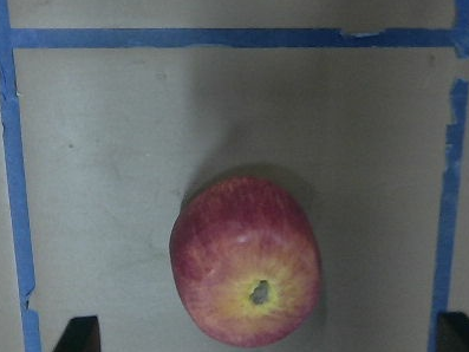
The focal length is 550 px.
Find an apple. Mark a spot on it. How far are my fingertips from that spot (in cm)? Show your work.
Where the fingertips would meet: pixel (264, 326), depth: about 16.0 cm
Apple: pixel (243, 248), depth: about 24.5 cm
Forward = object depth - fingertip depth = 24.5 - 16.0 = 8.5 cm
Right of the fingertips: about -0.3 cm
Down from the fingertips: about -0.4 cm
Straight-line distance = sqrt(forward^2 + right^2 + down^2) = sqrt(8.5^2 + (-0.3)^2 + (-0.4)^2) = 8.5 cm
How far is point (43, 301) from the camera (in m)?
0.321
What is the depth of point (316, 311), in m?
0.324
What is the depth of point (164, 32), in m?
0.282
